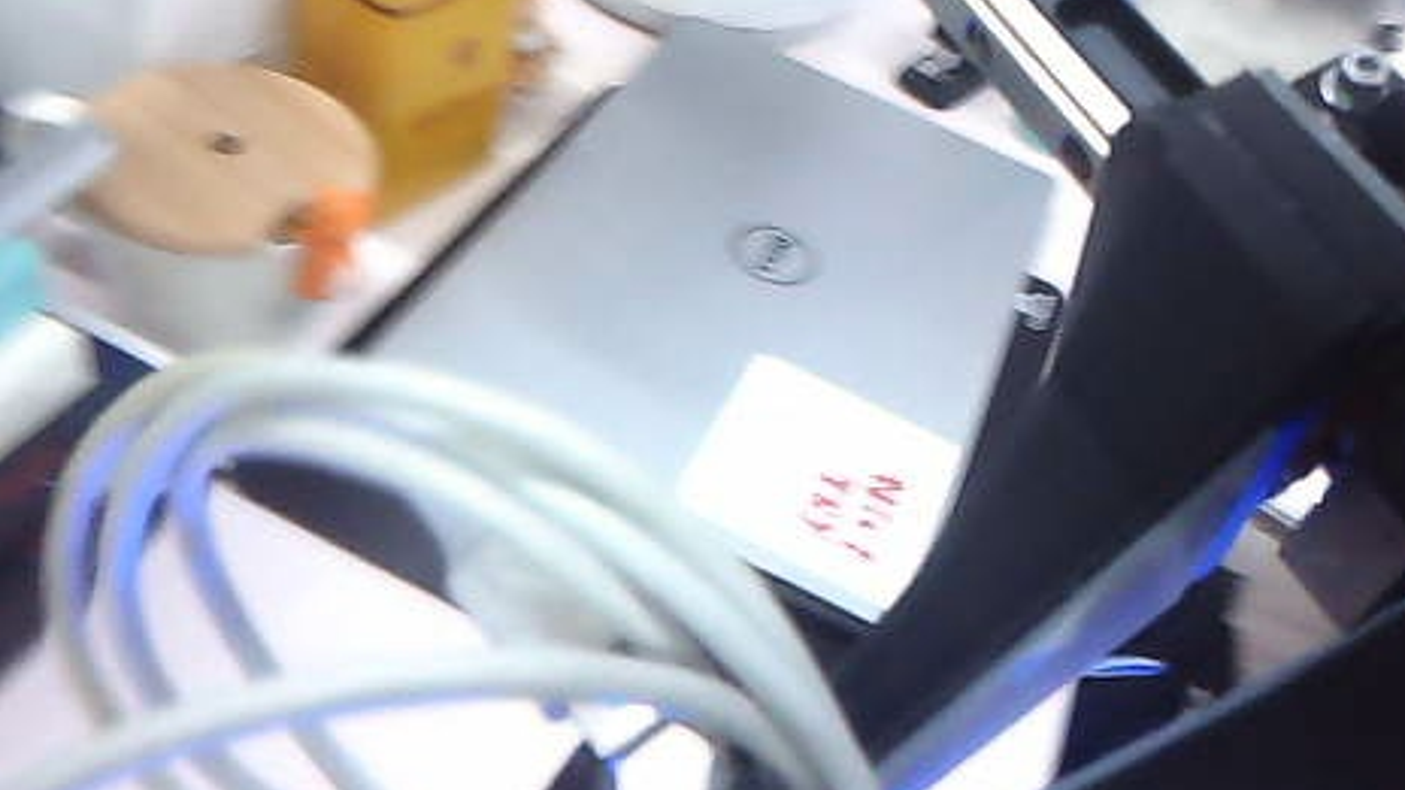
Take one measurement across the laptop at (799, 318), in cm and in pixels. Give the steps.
Real size ≈ 22.8 cm
Opposite edges: (528, 183), (983, 411)
Apparent size = √((983 − 528)² + (411 − 183)²) = 509 px
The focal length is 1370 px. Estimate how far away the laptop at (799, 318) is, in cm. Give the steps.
Distance from the camera = focal length × real size / apparent size = 1370 × 22.8 / 509 = 61.4 cm
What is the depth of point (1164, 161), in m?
0.125
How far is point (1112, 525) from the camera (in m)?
0.120
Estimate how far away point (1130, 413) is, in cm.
12.3
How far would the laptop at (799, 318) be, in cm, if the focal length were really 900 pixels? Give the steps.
Distance from the camera = focal length × real size / apparent size = 900 × 22.8 / 509 = 40.3 cm
